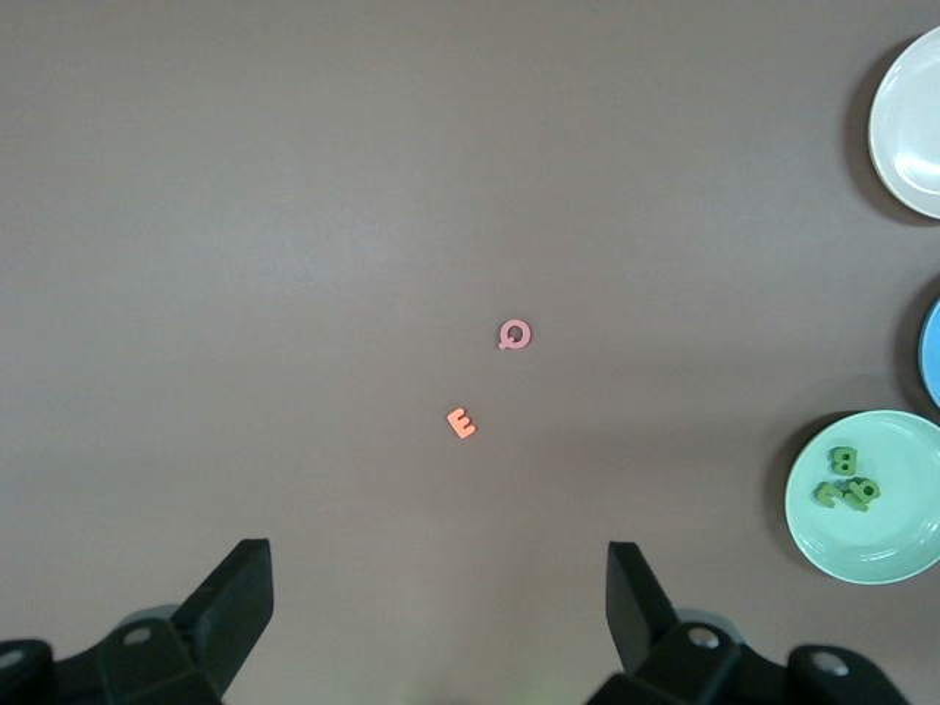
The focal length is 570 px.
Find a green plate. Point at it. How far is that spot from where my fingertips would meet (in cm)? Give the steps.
Where the fingertips would meet: pixel (439, 574), depth ≈ 16.4 cm
Green plate: pixel (883, 544), depth ≈ 65.1 cm
Ahead = object depth - fingertip depth = 65.1 - 16.4 = 48.7 cm
Right of the fingertips ≈ 48.2 cm
Down from the fingertips ≈ 15.2 cm
Straight-line distance = √(ahead² + right² + down²) = √(48.7² + 48.2² + 15.2²) = 70.2 cm
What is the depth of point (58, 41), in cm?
61.9
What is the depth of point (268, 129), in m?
0.622
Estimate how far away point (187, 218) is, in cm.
63.7
